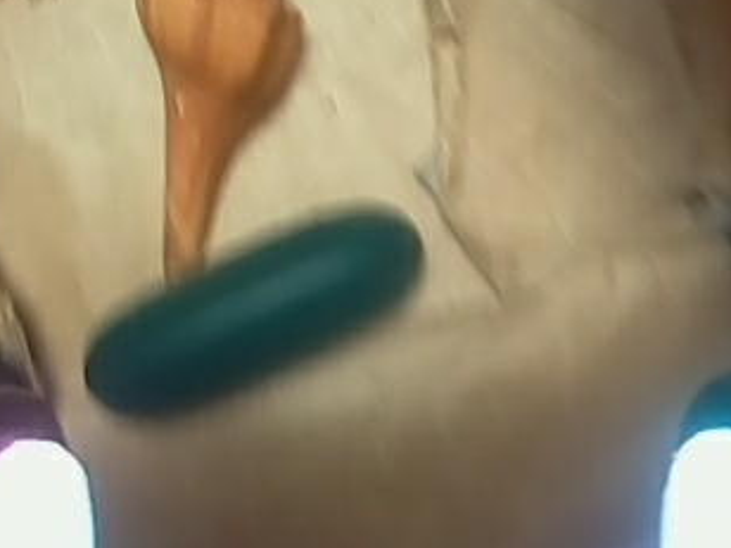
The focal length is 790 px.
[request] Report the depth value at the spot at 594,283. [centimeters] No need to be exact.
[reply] Approximately 17 centimeters
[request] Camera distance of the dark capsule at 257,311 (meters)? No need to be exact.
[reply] Approximately 0.15 meters
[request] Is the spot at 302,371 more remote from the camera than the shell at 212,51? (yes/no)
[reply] Yes
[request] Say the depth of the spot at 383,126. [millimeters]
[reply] Approximately 171 millimeters
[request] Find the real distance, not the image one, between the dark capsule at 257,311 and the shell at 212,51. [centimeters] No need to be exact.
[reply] Approximately 5 centimeters
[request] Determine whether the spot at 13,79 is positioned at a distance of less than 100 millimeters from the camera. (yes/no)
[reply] No
